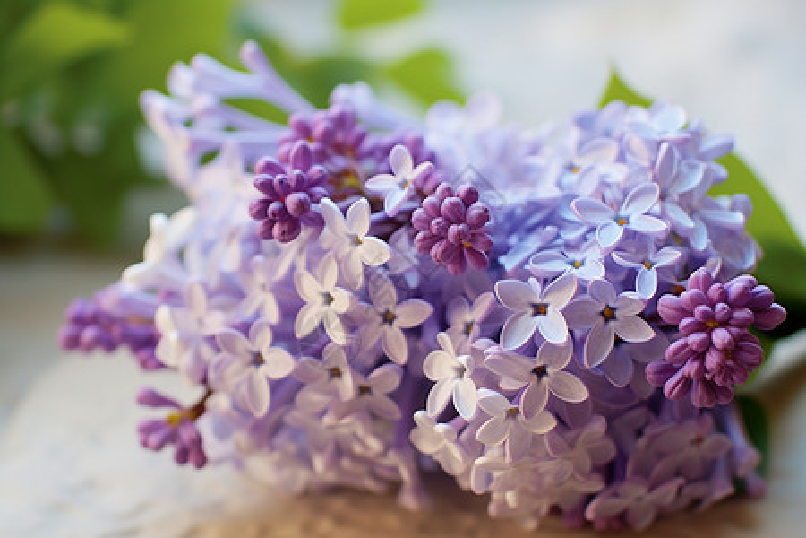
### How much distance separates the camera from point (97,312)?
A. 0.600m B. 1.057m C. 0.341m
C.

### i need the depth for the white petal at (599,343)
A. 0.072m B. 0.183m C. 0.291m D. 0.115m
C.

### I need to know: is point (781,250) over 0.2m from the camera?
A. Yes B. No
A.

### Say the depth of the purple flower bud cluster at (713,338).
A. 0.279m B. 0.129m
A.

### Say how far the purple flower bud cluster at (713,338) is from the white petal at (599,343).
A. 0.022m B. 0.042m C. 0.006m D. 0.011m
A.

